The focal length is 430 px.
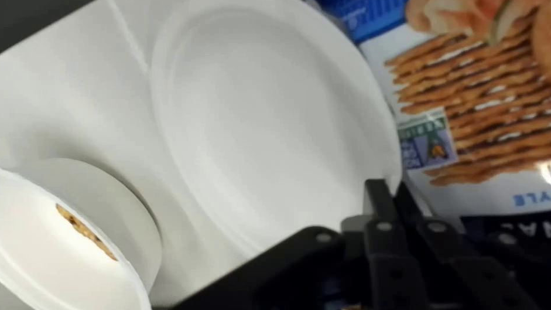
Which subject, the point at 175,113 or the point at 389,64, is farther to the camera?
the point at 175,113

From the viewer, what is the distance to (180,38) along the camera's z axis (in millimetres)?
201

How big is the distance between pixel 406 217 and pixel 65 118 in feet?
0.78

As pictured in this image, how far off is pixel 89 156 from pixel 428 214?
9.26 inches

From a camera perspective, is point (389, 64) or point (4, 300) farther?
point (4, 300)

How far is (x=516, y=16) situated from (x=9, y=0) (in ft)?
0.93

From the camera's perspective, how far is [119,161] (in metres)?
0.29

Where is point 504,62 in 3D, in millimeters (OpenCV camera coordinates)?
(66, -27, 121)

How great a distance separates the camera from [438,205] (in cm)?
14.2

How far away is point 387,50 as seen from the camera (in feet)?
0.46

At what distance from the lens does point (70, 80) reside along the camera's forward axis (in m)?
0.27

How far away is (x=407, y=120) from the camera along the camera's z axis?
5.57 inches

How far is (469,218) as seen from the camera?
0.14 metres

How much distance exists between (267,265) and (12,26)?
26.5 centimetres

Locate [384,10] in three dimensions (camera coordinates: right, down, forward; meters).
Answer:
(0.035, -0.046, 0.137)

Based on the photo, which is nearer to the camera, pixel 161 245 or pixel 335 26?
pixel 335 26

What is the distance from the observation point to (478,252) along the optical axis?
109 mm

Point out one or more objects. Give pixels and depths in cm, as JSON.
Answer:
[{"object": "blue pack", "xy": [514, 129], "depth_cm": 12.2}]
